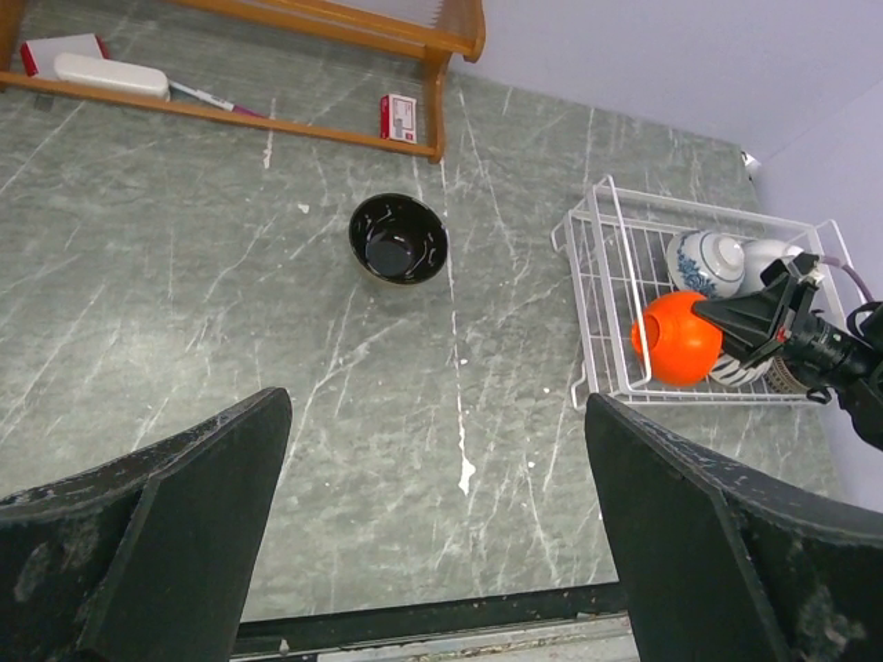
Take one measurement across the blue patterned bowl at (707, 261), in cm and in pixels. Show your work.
Actual span ~ 9.8 cm
Edge pixels: (667, 264), (744, 264)
Span in pixels = 744 - 667 = 77 px
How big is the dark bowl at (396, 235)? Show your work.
Actual span ~ 11.0 cm
Edge pixels: (349, 239), (447, 239)
Span in pixels = 447 - 349 = 98 px
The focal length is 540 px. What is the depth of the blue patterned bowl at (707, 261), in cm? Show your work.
Distance from the camera = focal length * actual span / span in pixels = 540 * 9.8 / 77 = 68.7 cm
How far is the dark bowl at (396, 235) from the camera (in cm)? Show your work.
Distance from the camera = focal length * actual span / span in pixels = 540 * 11.0 / 98 = 60.6 cm
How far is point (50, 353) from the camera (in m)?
0.493
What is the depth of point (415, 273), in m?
0.624
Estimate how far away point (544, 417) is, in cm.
65.3
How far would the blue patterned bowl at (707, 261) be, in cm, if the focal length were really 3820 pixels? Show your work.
Distance from the camera = focal length * actual span / span in pixels = 3820 * 9.8 / 77 = 486.2 cm
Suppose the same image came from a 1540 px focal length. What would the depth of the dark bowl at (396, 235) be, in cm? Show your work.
Distance from the camera = focal length * actual span / span in pixels = 1540 * 11.0 / 98 = 172.9 cm
